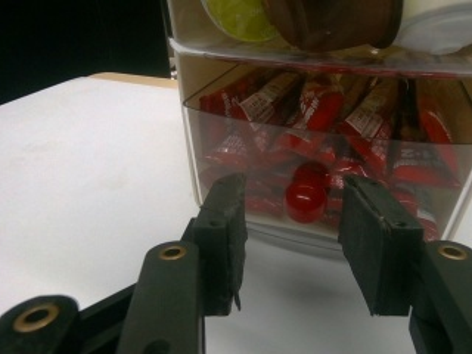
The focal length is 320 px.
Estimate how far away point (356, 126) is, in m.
0.13
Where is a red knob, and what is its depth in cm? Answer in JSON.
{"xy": [306, 193], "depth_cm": 10.0}
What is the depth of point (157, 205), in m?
0.21
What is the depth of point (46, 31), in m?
0.60
